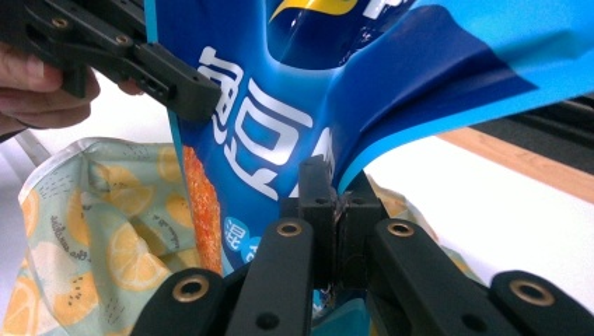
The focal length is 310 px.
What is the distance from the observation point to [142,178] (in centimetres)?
21.5

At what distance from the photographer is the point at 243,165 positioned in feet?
0.447

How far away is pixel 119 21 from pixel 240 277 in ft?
0.538

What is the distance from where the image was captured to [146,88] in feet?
0.475

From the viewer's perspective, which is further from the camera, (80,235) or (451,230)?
(451,230)

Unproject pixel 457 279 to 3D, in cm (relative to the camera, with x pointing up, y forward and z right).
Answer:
(-2.0, 5.5, 2.9)

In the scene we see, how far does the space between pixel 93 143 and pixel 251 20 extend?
147 millimetres

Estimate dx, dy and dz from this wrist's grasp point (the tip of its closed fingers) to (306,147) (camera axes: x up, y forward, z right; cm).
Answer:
(1.4, 0.7, -0.5)

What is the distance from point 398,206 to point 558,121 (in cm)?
187.3

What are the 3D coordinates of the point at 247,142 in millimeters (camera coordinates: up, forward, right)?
(11, 132, -21)

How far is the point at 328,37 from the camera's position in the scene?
3.91 inches

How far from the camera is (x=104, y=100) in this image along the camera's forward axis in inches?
17.21

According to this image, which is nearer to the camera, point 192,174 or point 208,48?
point 208,48

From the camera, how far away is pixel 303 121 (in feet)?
0.385

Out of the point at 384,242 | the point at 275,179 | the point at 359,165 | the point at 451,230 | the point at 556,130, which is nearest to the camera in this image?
the point at 384,242

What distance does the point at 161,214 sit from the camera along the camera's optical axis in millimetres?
248

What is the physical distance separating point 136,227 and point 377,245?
0.702ft

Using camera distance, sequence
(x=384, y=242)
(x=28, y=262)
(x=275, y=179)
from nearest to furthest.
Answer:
(x=384, y=242) → (x=275, y=179) → (x=28, y=262)

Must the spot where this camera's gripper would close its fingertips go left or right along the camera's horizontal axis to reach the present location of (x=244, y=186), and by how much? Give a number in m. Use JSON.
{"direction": "left", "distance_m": 0.032}

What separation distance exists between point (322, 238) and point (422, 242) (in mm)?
24

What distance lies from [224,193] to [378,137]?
92 millimetres

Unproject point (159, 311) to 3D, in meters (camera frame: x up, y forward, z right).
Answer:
(-0.024, 0.050, -0.023)

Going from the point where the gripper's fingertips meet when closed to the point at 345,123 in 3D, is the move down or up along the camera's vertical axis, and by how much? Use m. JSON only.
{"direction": "up", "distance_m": 0.021}

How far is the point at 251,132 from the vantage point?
0.425 ft

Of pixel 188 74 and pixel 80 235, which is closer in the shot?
pixel 188 74

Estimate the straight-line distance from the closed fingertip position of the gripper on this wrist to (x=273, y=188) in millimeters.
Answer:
24

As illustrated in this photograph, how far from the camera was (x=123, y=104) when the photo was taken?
430mm
